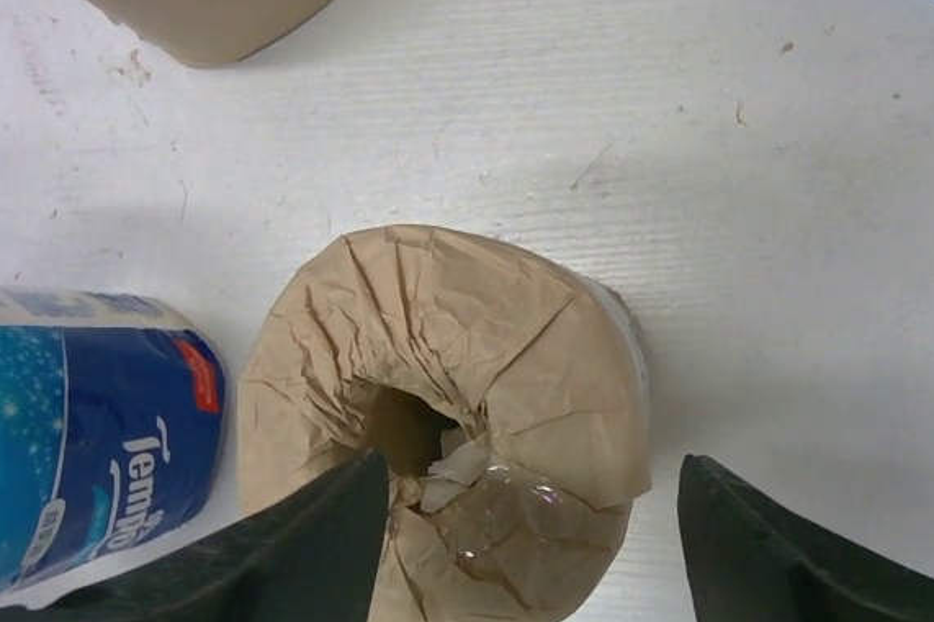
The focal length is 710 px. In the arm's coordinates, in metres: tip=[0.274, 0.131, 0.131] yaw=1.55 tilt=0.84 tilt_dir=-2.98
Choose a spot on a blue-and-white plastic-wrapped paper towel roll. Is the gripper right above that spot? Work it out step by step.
Blue-and-white plastic-wrapped paper towel roll: pixel (41, 393)
Spot straight below the gripper: (536, 457)
Offset right in the picture: about -0.159 m
Offset up in the picture: about 0.009 m
Picture right, in the arm's axes = (cos(yaw), sin(yaw)) = (cos(1.55), sin(1.55)) = (0.021, 1.000)
Picture up, in the arm's axes = (-sin(yaw), cos(yaw)) = (-1.000, 0.021)
Move = offset right * picture right + offset up * picture up = -0.159 * (0.021, 1.000) + 0.009 * (-1.000, 0.021) = (-0.012, -0.159) m
Target = tip + move = (0.274, 0.131) + (-0.012, -0.159) = (0.262, -0.028) m
Distance to move = sqrt((-0.012)^2 + (-0.159)^2) = 0.159 m
Lined up (within 0.02 m)? 0.159 >= 0.02, so no
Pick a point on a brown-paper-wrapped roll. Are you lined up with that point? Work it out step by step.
Brown-paper-wrapped roll: pixel (445, 356)
Spot straight below the gripper: (536, 457)
Offset right in the picture: about -0.020 m
Offset up in the picture: about 0.022 m
Picture right, in the arm's axes = (cos(yaw), sin(yaw)) = (cos(1.55), sin(1.55)) = (0.021, 1.000)
Picture up, in the arm's axes = (-sin(yaw), cos(yaw)) = (-1.000, 0.021)
Move = offset right * picture right + offset up * picture up = -0.020 * (0.021, 1.000) + 0.022 * (-1.000, 0.021) = (-0.022, -0.020) m
Target = tip + move = (0.274, 0.131) + (-0.022, -0.020) = (0.252, 0.111) m
Distance to move = sqrt((-0.022)^2 + (-0.020)^2) = 0.030 m
Lined up (within 0.02 m)? 0.030 >= 0.02, so no
